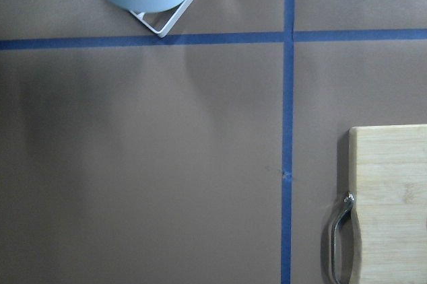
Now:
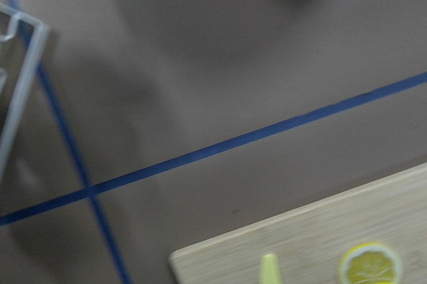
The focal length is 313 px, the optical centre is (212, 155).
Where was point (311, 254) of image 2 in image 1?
out of view
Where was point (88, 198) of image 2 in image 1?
[282, 44]
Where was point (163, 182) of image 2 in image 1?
[368, 52]
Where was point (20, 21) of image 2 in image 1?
out of view
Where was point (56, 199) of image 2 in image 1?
[248, 33]
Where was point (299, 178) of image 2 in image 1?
out of view
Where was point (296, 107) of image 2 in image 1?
out of view
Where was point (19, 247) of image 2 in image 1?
[191, 72]
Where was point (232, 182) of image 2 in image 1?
out of view
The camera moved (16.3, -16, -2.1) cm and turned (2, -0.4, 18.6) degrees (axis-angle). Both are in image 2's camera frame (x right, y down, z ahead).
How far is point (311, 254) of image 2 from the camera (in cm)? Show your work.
In image 1: out of view, so can't triangulate
Depth by eye ≈ 30.5 cm
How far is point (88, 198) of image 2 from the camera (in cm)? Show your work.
In image 1: (282, 44)
Lens distortion: small
With the camera's turn undone = (282, 44) rotated by (-2, 0.4, -18.6) degrees = (246, 39)
Shift in y = 39 - 198 = -159 px
Pixels from centre = 39 - 155 = -116 px
Depth = (focal length · move down - pixels from centre · move ahead) / shift = (313 · (-16) - (-116) · (-2.1)) / (-159) = (-5008 - 243.6) / (-159) = -5251.6 / (-159) = 33.0 cm
